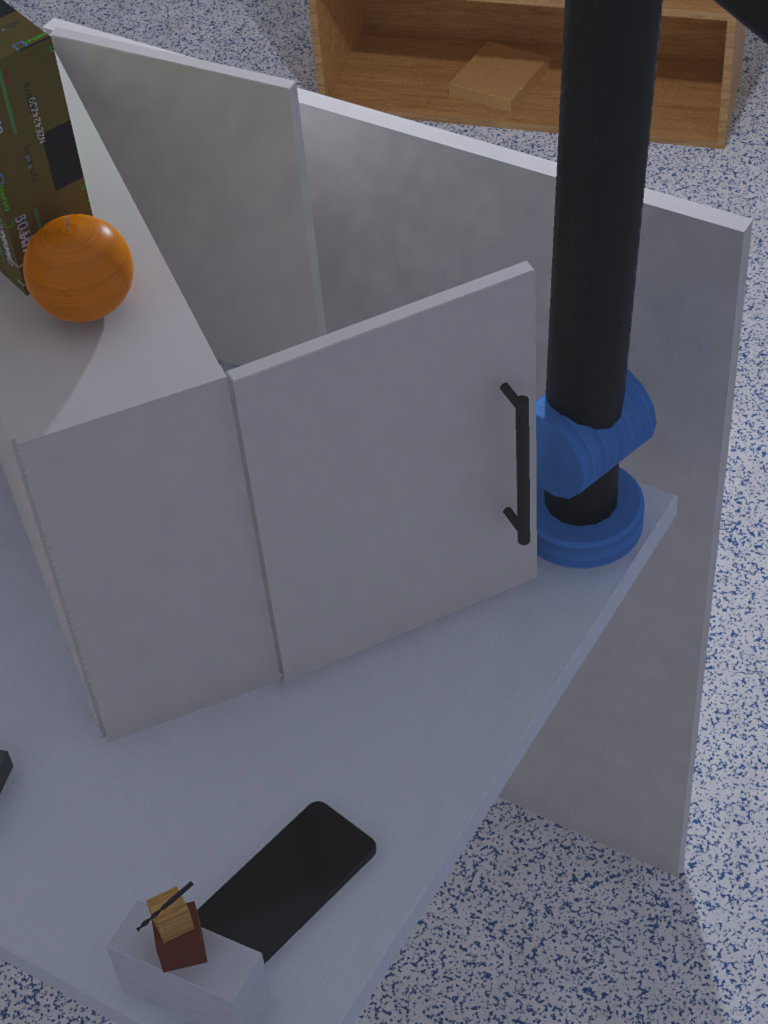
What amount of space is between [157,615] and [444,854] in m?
0.302

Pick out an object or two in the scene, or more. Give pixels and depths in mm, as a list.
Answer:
- cube [171, 916]: 1268 mm

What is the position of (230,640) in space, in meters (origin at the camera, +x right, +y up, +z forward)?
(-0.130, -0.109, 1.502)

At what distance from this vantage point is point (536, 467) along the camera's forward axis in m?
1.575

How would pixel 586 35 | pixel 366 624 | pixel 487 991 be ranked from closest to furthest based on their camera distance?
pixel 586 35
pixel 366 624
pixel 487 991

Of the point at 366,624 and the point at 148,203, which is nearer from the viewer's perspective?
the point at 366,624

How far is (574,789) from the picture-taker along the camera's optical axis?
2.295 metres

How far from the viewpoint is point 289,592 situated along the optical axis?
1.481 metres

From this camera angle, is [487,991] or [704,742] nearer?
[487,991]

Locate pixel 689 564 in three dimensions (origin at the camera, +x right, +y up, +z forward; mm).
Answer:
(322, -55, 1873)

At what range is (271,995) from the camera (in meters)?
1.356

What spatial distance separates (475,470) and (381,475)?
0.302ft

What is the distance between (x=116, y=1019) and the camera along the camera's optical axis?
1.377 meters

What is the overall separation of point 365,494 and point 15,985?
44.32 inches

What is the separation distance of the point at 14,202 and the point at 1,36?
0.122 m

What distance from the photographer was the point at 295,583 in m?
1.476

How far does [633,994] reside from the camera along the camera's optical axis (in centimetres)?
220.1

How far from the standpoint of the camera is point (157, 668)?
4.890ft
